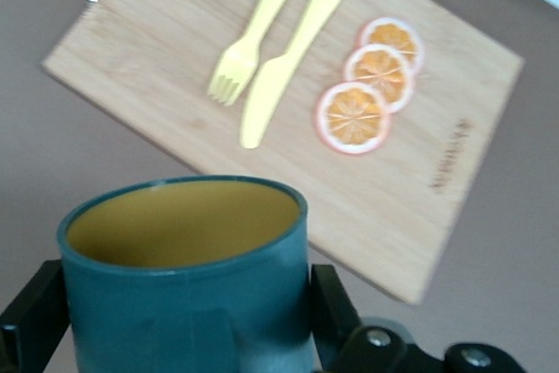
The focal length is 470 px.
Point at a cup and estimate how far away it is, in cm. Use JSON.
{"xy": [186, 267], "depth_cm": 11.2}
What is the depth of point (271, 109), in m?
0.362
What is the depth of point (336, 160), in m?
0.362
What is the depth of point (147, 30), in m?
0.365
